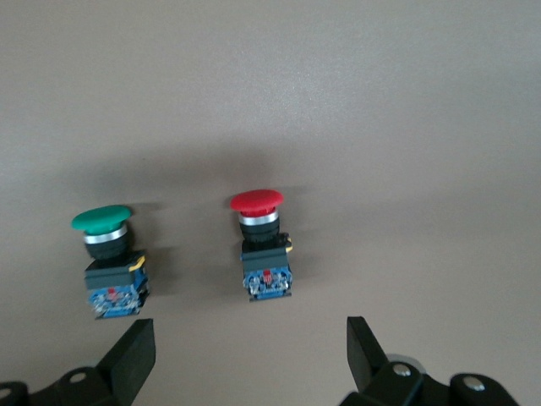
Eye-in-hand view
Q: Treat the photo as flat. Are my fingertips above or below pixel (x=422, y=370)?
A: above
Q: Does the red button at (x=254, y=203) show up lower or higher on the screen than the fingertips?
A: higher
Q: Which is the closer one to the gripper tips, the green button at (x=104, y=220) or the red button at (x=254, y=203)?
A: red button
